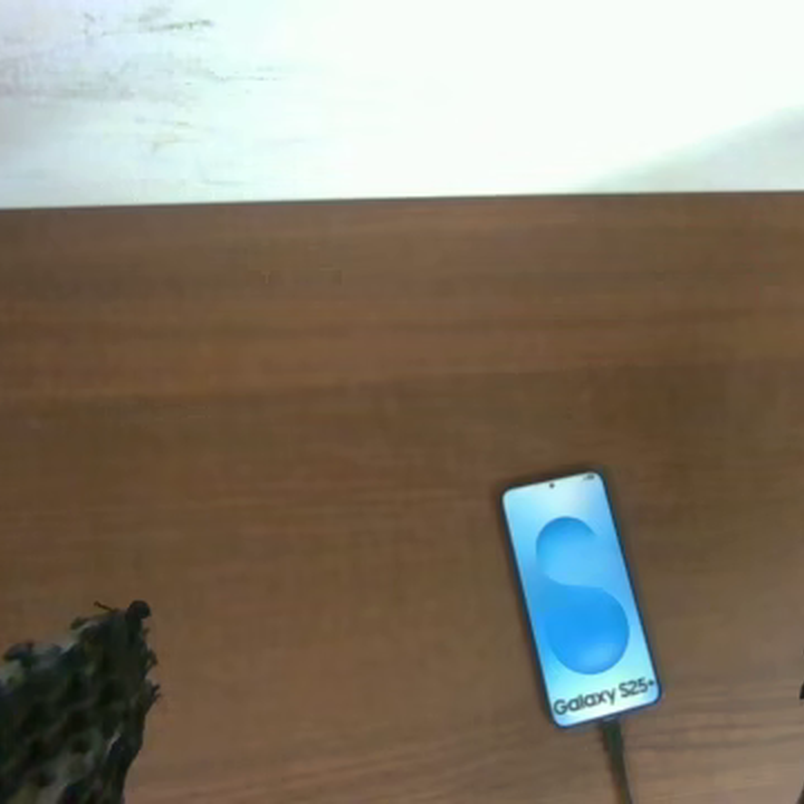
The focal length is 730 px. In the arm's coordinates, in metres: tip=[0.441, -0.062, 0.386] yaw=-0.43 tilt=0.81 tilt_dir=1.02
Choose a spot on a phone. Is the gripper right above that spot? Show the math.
Phone: at (581, 613)
Going straight down, the gripper lands at: (415, 660)
Error right in the image ≈ 0.108 m
Error up in the image ≈ 0.030 m
Image right, in the arm's axes = (cos(yaw), sin(yaw)) = (cos(-0.43), sin(-0.43)) = (0.909, -0.417)
Image up, in the arm's axes = (-sin(yaw), cos(yaw)) = (0.417, 0.909)
Move = error right × image right + error up × image up = 0.108 × (0.909, -0.417) + 0.030 × (0.417, 0.909) = (0.111, -0.018) m
Goal = tip + move = (0.441, -0.062) + (0.111, -0.018) = (0.552, -0.080) m
Length of the move = √(0.111² + (-0.018)²) = 0.112 m
Lined up (within 0.02 m)? 0.112 ≥ 0.02, so no
